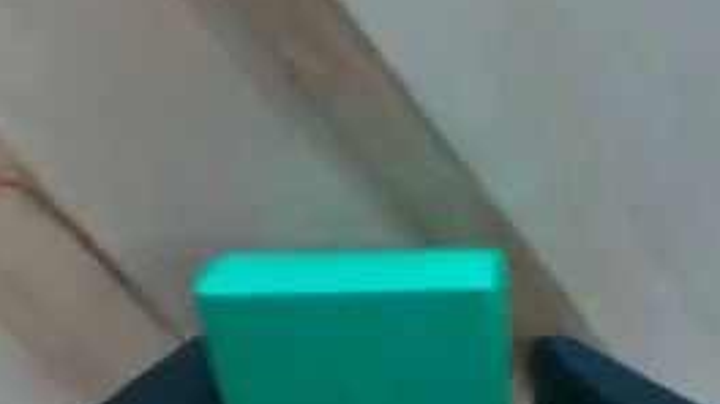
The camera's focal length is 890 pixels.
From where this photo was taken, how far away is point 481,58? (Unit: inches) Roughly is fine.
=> 3 in, roughly.
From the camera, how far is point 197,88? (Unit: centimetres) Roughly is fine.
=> 9 cm from the camera.
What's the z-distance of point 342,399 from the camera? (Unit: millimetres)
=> The camera is 90 mm from point 342,399.
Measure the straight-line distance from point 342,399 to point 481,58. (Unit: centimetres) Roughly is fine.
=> Somewhere around 4 cm.
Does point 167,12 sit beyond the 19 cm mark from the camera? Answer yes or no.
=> no
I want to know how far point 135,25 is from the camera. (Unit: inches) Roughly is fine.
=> Somewhere near 3 in.
